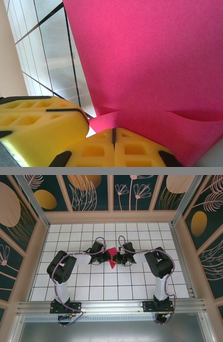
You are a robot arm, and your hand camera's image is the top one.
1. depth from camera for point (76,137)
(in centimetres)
Around 7.9 cm.
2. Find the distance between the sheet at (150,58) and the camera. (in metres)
Around 0.061 m.
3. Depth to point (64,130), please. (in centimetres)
Around 7.6 cm.
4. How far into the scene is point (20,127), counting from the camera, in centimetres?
Around 6.9 cm.
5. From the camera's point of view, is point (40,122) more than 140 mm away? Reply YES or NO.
NO.
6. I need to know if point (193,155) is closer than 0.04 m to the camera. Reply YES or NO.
NO.
